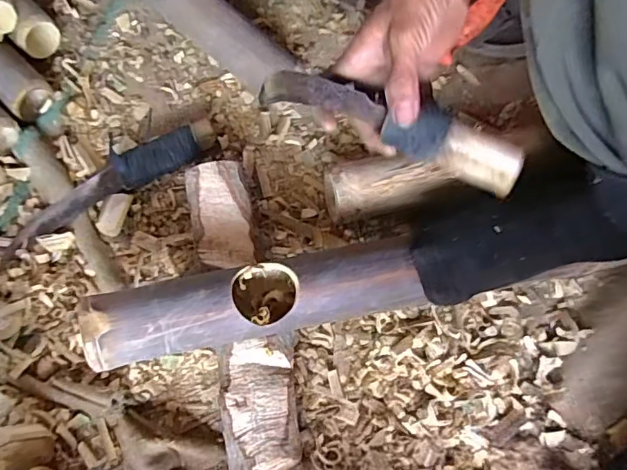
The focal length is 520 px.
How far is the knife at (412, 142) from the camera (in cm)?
44.9
